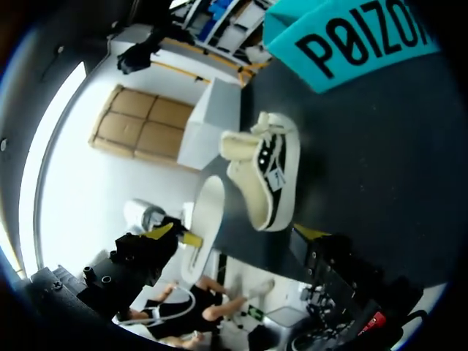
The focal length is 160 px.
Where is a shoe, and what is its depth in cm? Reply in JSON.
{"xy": [264, 156], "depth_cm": 25.6}
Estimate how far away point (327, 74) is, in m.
0.206
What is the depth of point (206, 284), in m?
1.154
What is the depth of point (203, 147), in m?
0.616
